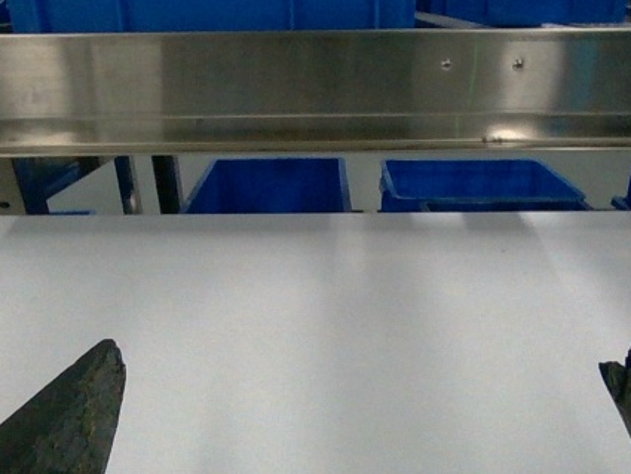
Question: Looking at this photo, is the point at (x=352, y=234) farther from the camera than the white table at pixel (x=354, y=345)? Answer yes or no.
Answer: yes

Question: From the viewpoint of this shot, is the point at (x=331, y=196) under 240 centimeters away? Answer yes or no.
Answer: yes

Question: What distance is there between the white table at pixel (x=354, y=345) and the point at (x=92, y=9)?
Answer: It's about 32.5 centimeters.

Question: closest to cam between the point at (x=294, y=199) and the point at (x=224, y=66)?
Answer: Closer: the point at (x=224, y=66)

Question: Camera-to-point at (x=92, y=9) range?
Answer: Close to 46.8 centimeters.

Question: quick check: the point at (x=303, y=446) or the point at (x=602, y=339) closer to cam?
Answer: The point at (x=303, y=446) is nearer.

